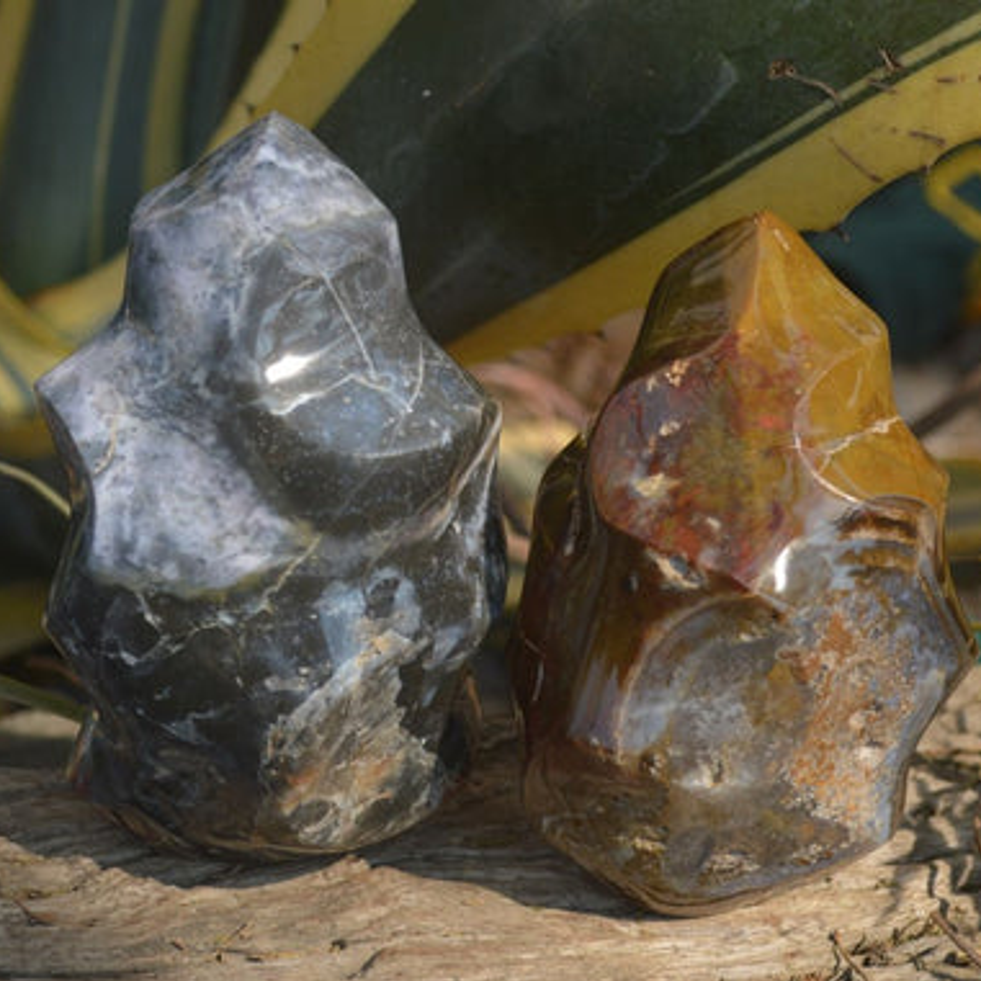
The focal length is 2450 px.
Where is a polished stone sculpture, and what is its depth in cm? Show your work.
Position in the image: (271, 518)
Opposite edges: (266, 122), (276, 853)
Size in the image = √((276 - 266)² + (853 - 122)²) = 731 px
Real size ≈ 13.6 cm
Depth = focal length · real size / size in the image = 2450 · 13.6 / 731 = 45.6 cm
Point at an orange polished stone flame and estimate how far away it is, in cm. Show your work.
Position in the image: (735, 590)
Opposite edges: (693, 910), (781, 225)
Size in the image = √((781 - 693)² + (910 - 225)²) = 691 px
Real size ≈ 13.0 cm
Depth = focal length · real size / size in the image = 2450 · 13.0 / 691 = 46.1 cm
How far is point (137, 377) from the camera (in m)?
0.454
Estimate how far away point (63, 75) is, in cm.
57.9
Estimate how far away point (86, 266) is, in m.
0.582
